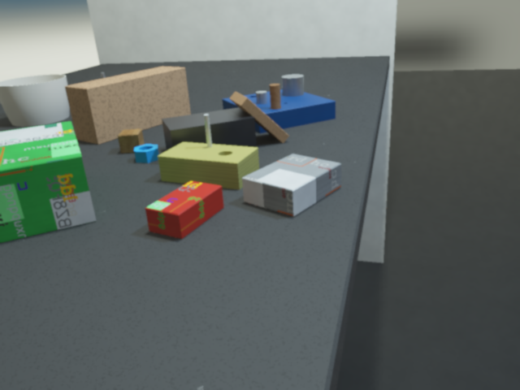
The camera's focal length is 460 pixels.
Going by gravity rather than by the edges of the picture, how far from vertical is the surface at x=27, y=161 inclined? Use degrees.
89

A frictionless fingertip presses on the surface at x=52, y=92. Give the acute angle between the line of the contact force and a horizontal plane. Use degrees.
3

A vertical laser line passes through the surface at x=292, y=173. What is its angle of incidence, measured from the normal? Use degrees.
0

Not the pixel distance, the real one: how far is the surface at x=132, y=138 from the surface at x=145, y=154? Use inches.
1.9

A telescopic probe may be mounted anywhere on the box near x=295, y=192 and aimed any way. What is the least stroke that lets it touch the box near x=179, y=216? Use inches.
0.8

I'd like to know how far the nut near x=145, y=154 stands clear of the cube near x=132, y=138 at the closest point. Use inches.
0.6

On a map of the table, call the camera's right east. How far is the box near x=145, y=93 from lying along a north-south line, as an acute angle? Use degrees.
38

